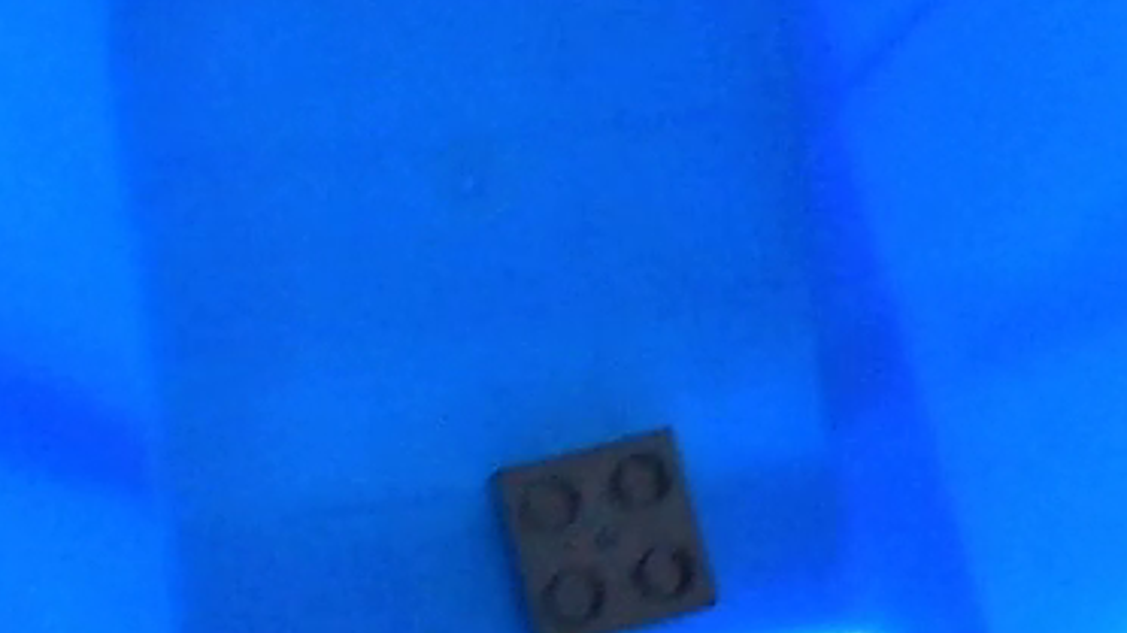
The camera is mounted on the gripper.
> Before I do anything, I need to know how wide the black brick at <601, 534> is.
About 33mm
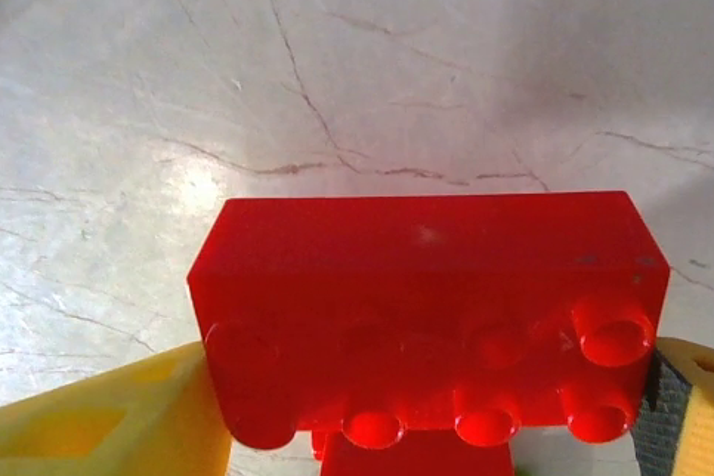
> Before I do anything, I need to know how wide the red brick at <425, 317> is.
About 35mm
